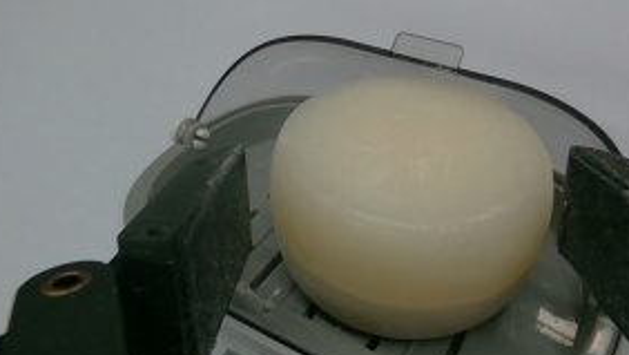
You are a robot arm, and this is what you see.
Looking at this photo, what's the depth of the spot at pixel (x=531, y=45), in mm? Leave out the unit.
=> 191
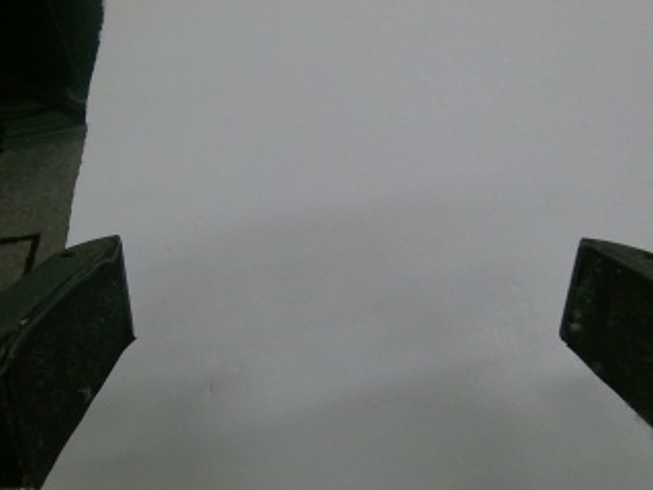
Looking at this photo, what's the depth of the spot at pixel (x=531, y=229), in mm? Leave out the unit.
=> 139
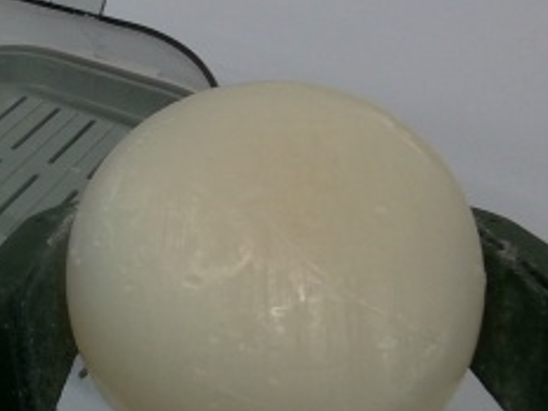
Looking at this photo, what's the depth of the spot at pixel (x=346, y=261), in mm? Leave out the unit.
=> 72
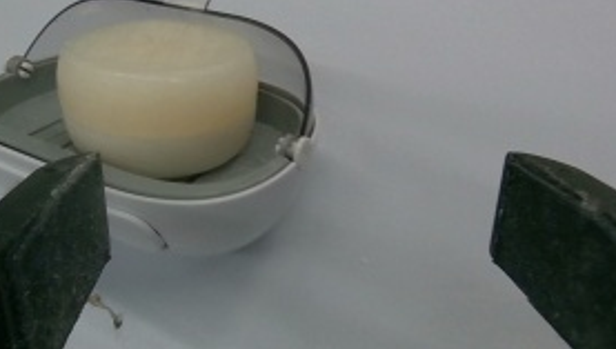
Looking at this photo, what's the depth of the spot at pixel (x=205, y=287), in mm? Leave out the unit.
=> 179
